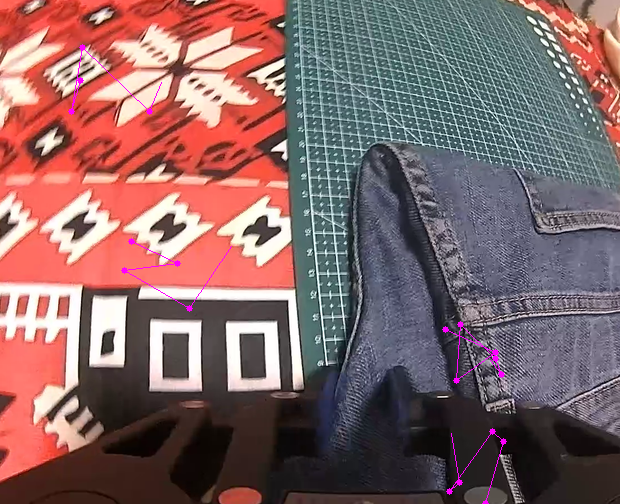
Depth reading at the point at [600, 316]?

I'd say 7.6 inches.

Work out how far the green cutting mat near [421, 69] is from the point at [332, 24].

Roughly 2.8 inches.

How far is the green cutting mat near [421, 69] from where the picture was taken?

Close to 10.7 inches.

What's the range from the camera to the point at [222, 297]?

I'd estimate 7.2 inches.

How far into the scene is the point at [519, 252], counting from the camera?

It's 7.5 inches away.

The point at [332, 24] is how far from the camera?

That's 10.5 inches.

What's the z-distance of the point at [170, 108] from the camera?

Maybe 8.4 inches.

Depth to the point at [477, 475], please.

The camera is 2.4 inches from the point at [477, 475].

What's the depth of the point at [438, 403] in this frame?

Somewhere near 3.9 inches.

